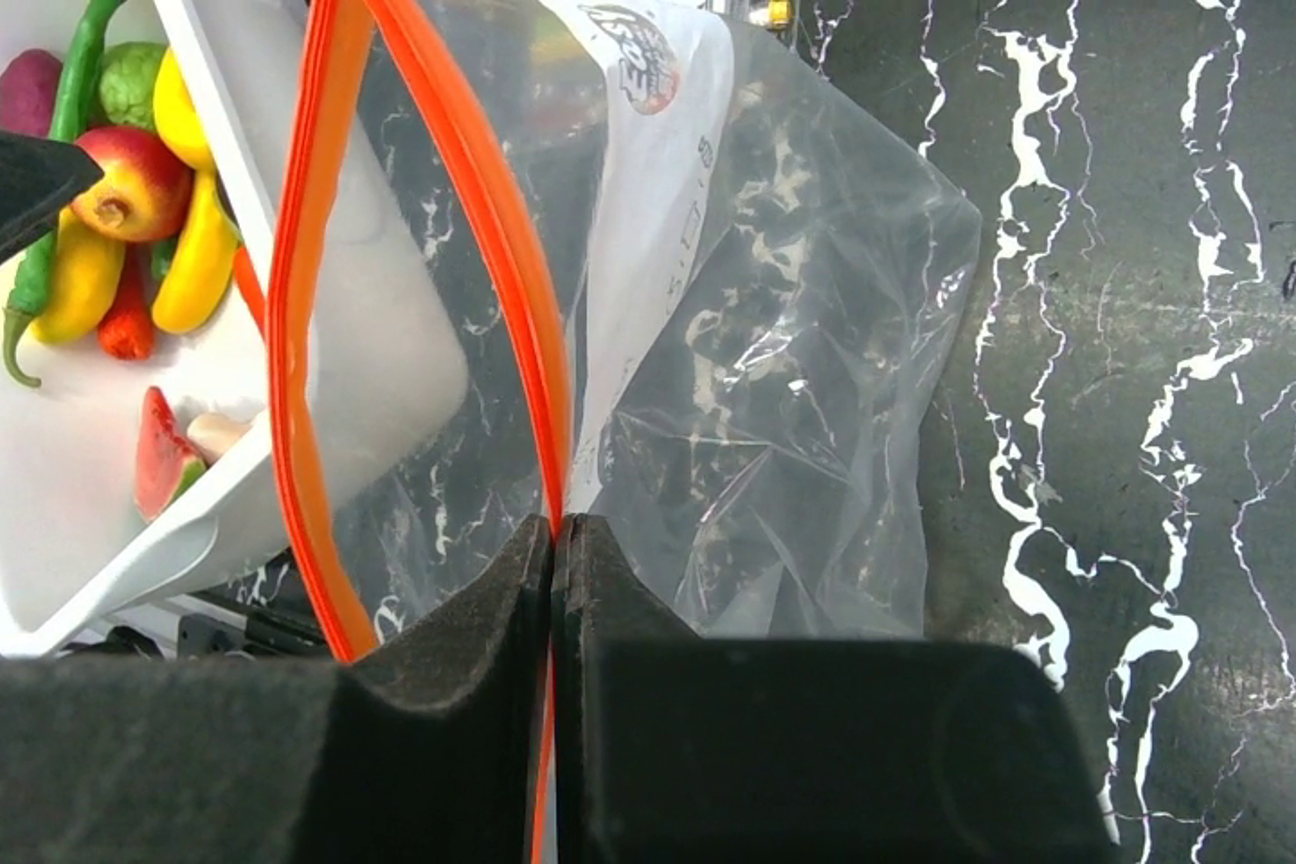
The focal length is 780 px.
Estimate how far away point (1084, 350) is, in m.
0.29
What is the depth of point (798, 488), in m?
0.35
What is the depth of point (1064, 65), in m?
0.30
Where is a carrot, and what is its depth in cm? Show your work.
Pixel: (125, 332)
Edge pixels: (126, 260), (126, 359)
Size in the image = 359 - 260 = 99 px
Physical size ≈ 7.2 cm
Depth = focal length · physical size / size in the image = 780 · 7.2 / 99 = 56.7 cm
